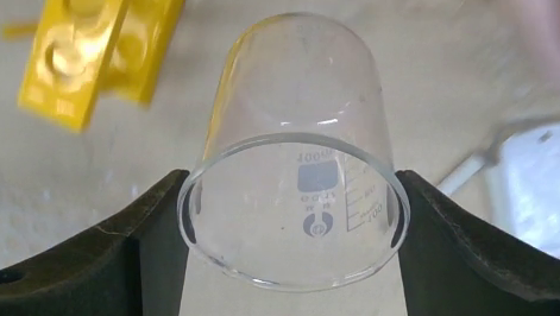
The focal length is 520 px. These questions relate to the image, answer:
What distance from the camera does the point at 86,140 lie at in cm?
38.3

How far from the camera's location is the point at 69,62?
0.27 m

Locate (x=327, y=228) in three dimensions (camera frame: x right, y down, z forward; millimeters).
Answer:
(13, 19, 142)

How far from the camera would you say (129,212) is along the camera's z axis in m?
0.11

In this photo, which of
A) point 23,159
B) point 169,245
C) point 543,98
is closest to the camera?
point 169,245

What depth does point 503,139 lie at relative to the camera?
0.34 m

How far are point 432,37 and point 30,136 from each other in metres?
0.30

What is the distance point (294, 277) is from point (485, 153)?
0.794ft

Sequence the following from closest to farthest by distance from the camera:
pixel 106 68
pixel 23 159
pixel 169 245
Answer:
pixel 169 245, pixel 106 68, pixel 23 159

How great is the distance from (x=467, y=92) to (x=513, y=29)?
0.05 m

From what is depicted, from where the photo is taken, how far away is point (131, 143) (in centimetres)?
37.8

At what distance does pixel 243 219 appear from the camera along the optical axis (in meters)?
0.14

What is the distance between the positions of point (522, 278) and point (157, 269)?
6.9 centimetres

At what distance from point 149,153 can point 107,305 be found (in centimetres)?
30.7

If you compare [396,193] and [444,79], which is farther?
[444,79]

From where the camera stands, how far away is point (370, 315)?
0.39 metres

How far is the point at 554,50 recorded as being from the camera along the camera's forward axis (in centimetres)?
18.3

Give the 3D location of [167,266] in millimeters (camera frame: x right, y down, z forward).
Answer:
(-25, 24, 115)

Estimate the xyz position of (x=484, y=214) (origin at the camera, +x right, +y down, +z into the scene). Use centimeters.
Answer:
(14.1, 3.9, 35.4)

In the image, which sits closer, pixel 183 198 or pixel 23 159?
pixel 183 198

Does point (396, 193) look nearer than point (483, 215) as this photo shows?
Yes

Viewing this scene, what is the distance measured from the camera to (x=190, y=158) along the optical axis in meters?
0.38
